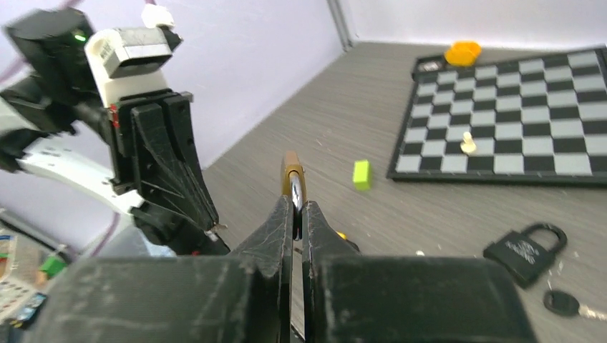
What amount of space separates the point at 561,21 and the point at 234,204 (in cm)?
74.0

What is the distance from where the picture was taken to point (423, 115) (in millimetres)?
595

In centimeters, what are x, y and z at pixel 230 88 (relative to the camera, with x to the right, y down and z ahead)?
(-21.0, -23.8, 87.0)

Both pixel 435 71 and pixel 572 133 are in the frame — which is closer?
pixel 572 133

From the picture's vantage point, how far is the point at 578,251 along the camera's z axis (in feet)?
1.17

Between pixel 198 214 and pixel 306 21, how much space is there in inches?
32.76

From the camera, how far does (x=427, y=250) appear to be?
0.43 meters

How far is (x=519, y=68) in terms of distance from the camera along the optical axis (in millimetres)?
579

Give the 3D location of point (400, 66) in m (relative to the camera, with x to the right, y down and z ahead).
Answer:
(0.242, -0.270, 0.784)

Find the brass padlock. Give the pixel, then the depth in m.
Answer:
(292,179), 0.151 m

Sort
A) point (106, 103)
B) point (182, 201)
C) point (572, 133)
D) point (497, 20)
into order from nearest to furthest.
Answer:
point (106, 103), point (182, 201), point (572, 133), point (497, 20)

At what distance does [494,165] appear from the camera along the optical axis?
456 millimetres

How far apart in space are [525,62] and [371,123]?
0.31m

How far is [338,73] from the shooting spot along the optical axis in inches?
35.18

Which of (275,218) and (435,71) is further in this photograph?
(435,71)

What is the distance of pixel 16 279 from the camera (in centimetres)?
69.8

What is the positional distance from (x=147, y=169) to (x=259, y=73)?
68.3 cm

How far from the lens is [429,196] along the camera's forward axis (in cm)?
48.7
